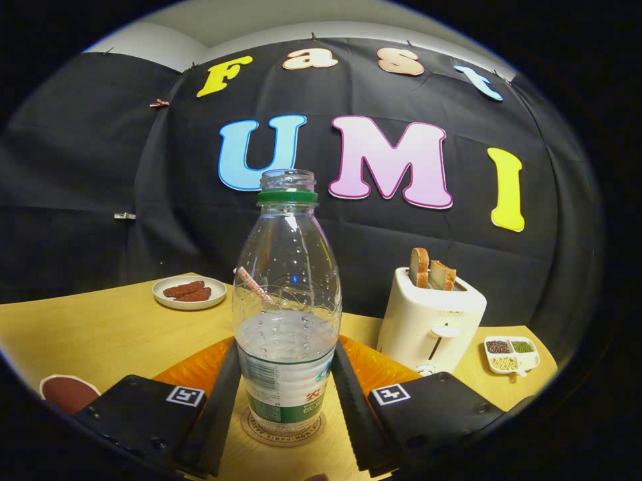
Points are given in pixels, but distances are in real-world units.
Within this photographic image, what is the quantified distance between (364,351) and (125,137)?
1.237m

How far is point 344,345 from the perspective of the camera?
123 millimetres

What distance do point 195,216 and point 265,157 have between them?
36.0 centimetres

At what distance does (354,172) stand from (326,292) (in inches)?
20.04

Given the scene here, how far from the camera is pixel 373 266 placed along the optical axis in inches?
21.61

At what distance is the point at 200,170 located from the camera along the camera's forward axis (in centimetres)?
69.0

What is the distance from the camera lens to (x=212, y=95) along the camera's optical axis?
26.25 inches

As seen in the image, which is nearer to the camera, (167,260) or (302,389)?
(302,389)

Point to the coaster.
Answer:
(284,439)

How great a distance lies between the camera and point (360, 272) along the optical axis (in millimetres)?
559

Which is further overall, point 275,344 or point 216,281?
point 216,281

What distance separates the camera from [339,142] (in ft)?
1.811

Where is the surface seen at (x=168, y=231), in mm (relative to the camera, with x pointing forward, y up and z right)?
(753, 51, -630)

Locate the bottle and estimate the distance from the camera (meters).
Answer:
[287, 314], 0.093 meters

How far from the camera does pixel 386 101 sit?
50.5cm

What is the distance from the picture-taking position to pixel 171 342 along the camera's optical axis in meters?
0.267

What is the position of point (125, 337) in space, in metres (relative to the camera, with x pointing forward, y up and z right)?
(0.246, -0.209, -0.358)

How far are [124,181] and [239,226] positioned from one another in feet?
2.263
